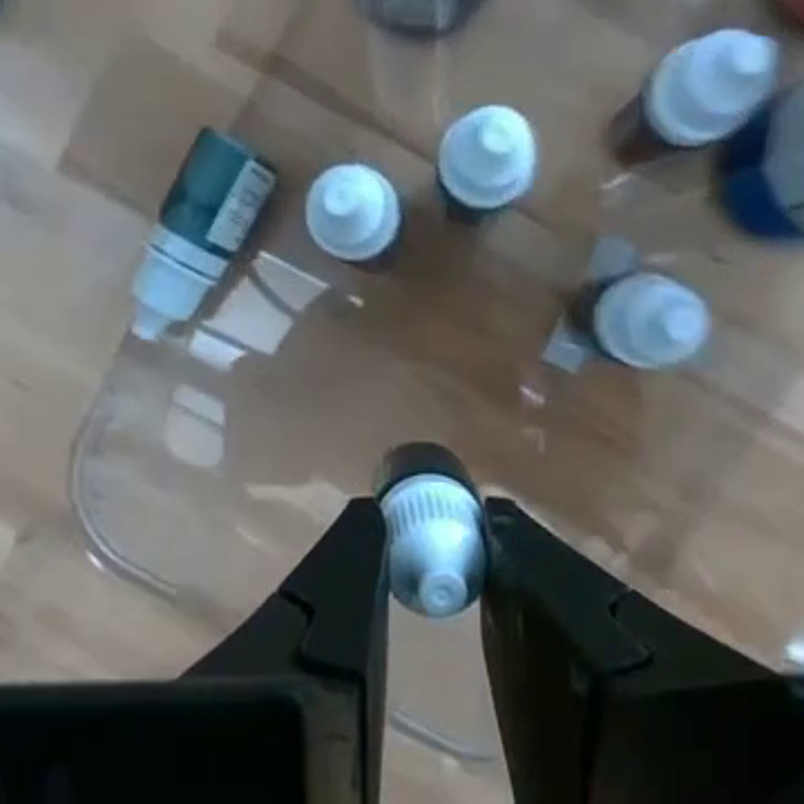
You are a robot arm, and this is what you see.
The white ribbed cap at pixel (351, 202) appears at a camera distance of 12.7 cm.
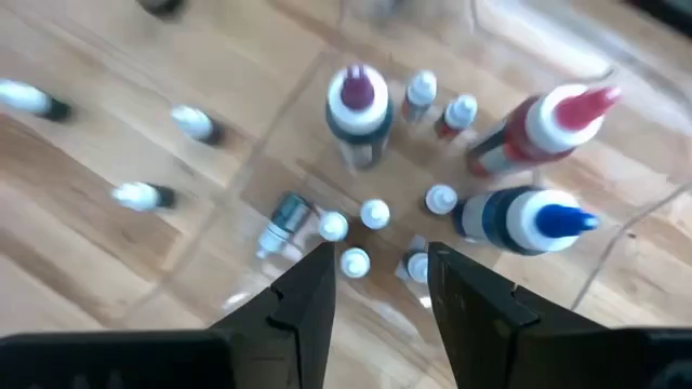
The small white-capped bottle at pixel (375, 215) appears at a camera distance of 20.7 cm.
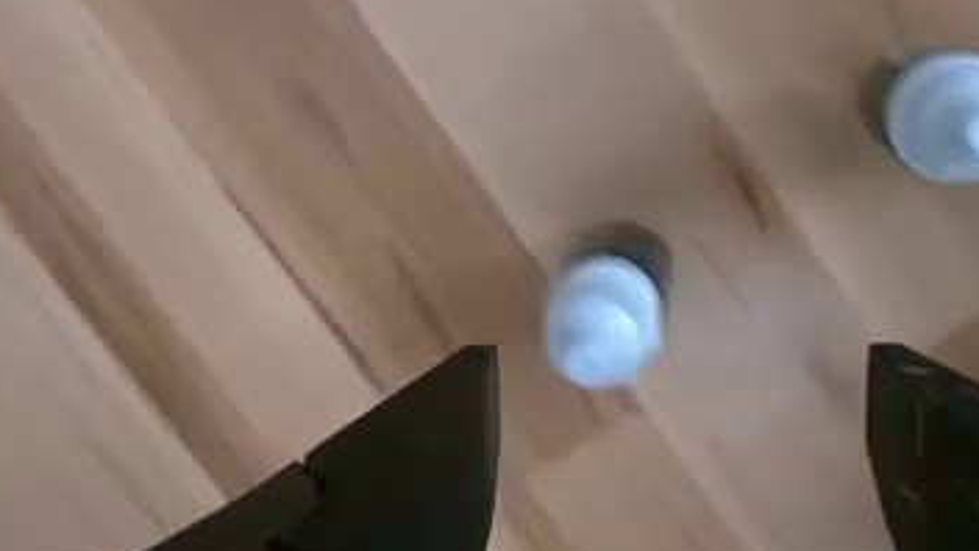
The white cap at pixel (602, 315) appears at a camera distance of 13.2 cm.
